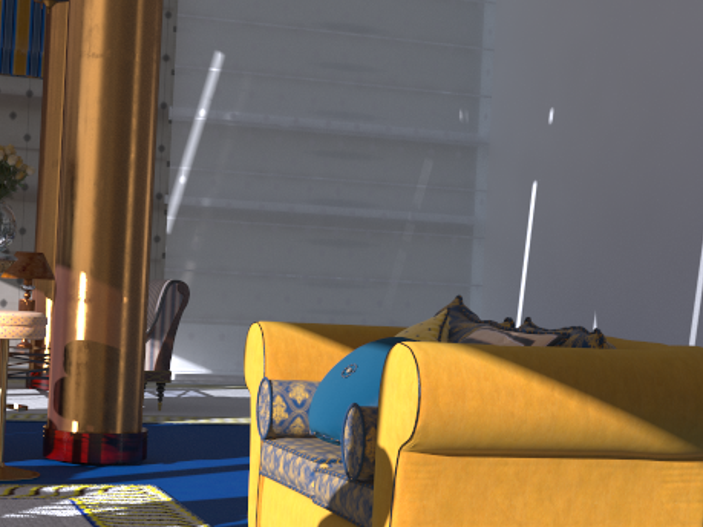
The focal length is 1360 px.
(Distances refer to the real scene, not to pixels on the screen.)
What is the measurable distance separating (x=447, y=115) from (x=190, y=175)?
2856 mm

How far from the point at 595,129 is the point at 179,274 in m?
4.22

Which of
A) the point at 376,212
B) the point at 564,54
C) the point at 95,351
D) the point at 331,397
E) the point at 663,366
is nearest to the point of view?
the point at 663,366

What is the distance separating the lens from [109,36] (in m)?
6.96

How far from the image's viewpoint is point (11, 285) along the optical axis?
13.0m

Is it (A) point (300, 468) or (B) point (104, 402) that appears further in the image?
(B) point (104, 402)

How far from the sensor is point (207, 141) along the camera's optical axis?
13.5m

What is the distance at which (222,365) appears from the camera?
13.5 m

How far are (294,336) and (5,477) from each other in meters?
2.06

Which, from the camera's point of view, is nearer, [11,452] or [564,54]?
[11,452]

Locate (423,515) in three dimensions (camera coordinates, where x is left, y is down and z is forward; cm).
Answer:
(-19, 66, 357)

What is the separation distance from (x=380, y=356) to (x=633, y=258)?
307 inches

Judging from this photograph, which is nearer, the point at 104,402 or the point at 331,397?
the point at 331,397

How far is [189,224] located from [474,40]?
3.66m

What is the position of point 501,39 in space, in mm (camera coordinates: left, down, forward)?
(-1571, -2356, 14380)

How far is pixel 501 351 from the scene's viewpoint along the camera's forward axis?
3.56 meters

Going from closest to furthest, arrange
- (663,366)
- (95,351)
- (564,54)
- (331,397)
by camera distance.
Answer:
(663,366) → (331,397) → (95,351) → (564,54)

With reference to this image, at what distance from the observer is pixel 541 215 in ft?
43.7

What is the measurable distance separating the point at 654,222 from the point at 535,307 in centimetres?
217

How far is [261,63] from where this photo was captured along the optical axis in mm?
13659

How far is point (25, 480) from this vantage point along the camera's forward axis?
6323mm

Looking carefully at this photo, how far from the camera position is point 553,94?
13242 millimetres

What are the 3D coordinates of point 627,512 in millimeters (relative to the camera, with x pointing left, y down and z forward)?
(-757, 685, 3757)
